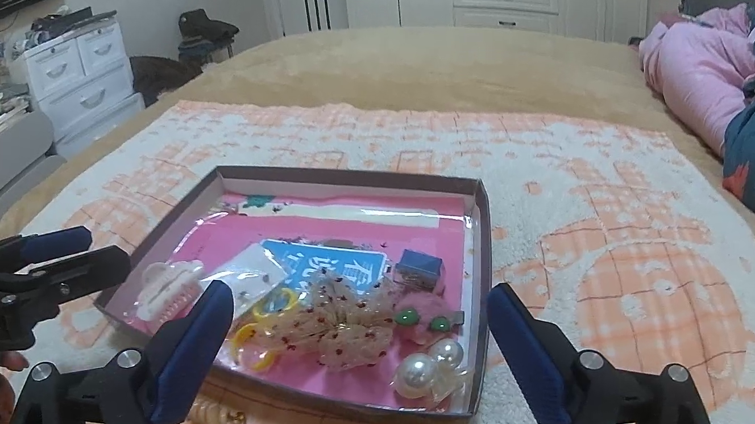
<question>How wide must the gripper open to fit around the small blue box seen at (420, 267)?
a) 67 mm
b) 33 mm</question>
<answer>b</answer>
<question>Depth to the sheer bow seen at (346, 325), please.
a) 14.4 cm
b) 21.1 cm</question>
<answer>b</answer>
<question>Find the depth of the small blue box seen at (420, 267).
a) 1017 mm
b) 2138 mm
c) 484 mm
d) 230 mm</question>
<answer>d</answer>
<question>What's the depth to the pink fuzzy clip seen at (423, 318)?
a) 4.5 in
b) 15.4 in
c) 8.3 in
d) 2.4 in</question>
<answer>c</answer>
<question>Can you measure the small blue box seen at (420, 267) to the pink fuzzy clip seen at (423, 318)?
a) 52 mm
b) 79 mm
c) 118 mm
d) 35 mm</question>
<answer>d</answer>
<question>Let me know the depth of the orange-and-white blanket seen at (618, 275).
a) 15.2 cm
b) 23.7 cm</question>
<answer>b</answer>
